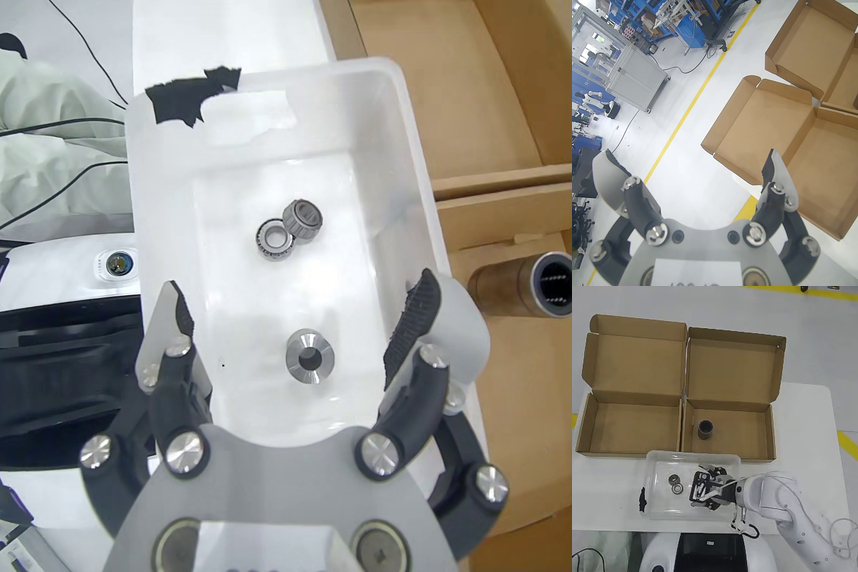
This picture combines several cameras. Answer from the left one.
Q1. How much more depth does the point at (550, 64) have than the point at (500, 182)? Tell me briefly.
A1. Looks like 2.8 centimeters.

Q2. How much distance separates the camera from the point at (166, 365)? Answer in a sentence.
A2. Its depth is about 8.4 centimeters.

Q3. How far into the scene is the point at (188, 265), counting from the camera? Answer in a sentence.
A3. The camera is 25.5 centimeters from the point at (188, 265).

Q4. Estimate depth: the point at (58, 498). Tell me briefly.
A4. Close to 46.1 centimeters.

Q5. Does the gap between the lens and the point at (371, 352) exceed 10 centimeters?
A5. Yes.

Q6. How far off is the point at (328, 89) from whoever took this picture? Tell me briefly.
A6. Somewhere near 18.0 centimeters.

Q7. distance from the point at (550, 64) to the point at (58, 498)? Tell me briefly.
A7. Just about 96.4 centimeters.

